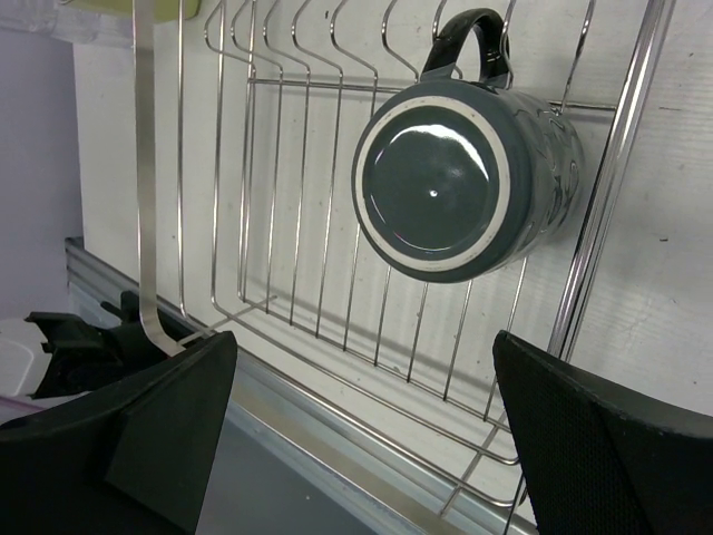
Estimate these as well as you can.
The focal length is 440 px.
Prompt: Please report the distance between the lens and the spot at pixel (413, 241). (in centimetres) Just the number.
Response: 18.2

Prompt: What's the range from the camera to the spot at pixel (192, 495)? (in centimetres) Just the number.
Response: 11.2

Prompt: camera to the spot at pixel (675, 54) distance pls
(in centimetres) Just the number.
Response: 21.1

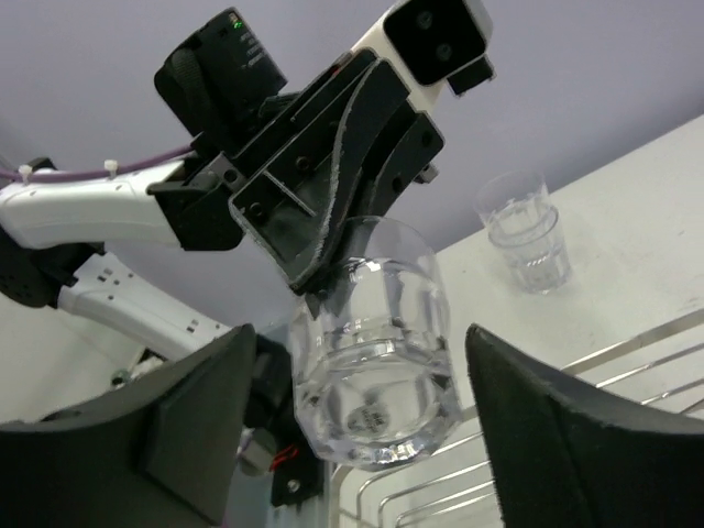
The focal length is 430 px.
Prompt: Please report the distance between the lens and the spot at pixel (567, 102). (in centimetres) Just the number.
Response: 65.0

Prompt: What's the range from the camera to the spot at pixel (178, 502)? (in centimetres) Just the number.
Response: 8.9

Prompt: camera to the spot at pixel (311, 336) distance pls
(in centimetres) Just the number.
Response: 13.1

